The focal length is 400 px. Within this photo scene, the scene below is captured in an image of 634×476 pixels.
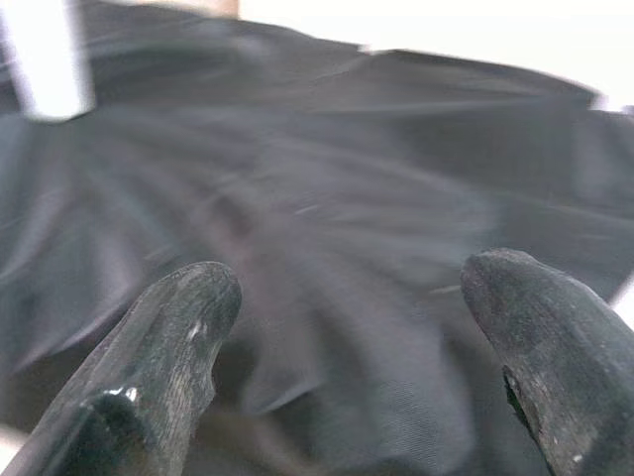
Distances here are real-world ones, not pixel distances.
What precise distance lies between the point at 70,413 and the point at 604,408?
76 millimetres

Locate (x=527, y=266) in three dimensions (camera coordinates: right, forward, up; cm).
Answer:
(4.4, 8.3, -0.7)

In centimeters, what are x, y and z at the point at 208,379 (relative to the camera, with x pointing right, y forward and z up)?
(-2.1, 8.0, -2.9)

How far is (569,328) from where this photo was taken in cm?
6.4

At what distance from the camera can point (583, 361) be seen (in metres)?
0.06

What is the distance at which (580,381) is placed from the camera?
0.199 ft

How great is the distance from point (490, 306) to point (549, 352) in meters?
0.02

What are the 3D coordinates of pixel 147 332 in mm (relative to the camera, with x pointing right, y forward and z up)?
(-28, 66, -17)

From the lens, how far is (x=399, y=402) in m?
0.10

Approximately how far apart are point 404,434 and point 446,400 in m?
0.01

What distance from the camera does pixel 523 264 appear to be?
84 millimetres

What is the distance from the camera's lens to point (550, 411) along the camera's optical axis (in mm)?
67

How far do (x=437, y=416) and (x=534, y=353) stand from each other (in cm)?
4.3

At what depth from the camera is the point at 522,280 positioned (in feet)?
0.26

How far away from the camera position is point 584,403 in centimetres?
6.0

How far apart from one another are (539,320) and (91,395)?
0.07m

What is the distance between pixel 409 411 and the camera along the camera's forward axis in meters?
0.10

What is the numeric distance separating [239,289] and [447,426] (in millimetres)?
64
